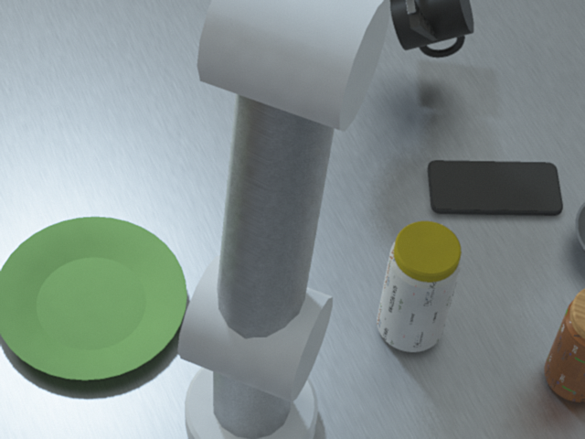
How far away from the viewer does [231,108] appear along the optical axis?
1633 mm

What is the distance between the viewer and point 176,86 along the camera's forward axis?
1648 mm

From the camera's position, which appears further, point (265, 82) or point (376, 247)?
point (376, 247)

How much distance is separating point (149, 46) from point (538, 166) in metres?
0.49

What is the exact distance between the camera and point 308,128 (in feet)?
3.34

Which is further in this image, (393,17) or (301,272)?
(393,17)

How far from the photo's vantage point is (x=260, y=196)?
1070 mm

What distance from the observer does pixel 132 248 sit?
149.8 centimetres

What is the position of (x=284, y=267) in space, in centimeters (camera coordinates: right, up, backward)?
(-0.6, -3.9, -113.4)

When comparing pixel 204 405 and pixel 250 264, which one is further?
pixel 204 405

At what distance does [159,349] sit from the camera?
141.8 centimetres

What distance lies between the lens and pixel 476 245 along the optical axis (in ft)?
5.05

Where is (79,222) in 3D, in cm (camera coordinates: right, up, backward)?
(-23.0, -0.3, -150.5)

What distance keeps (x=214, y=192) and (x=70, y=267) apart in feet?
0.61

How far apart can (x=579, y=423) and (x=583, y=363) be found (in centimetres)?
8.5

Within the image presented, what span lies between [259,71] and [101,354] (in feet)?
1.79

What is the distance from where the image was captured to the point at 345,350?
145.1cm
